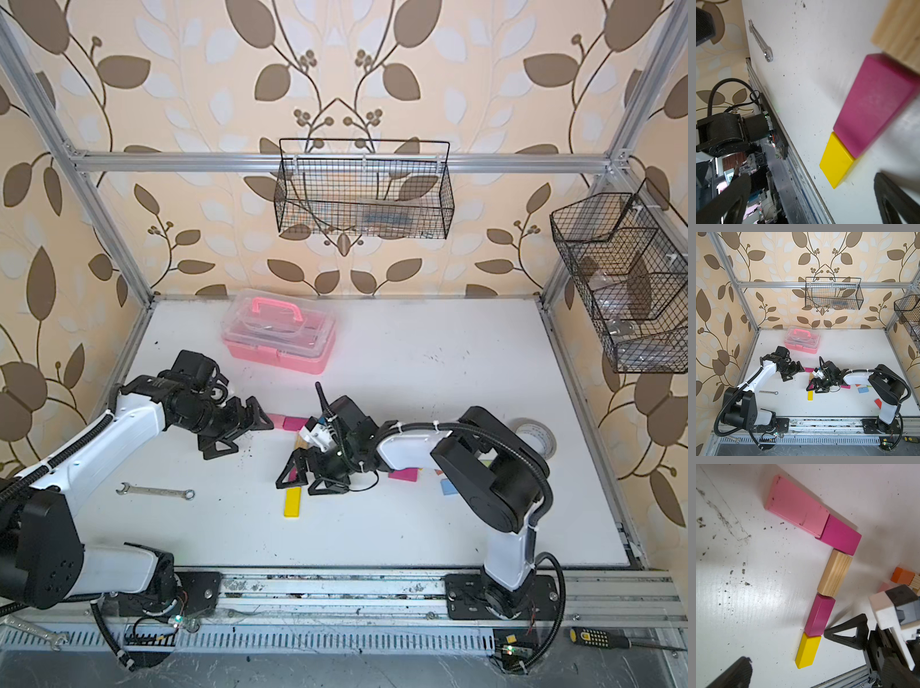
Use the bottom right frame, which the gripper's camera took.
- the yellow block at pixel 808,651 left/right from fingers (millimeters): left: 16
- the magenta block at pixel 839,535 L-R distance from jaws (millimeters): right: 27
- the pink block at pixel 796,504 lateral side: left
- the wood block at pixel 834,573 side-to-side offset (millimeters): right: 22
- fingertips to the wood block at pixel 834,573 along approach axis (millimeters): 117
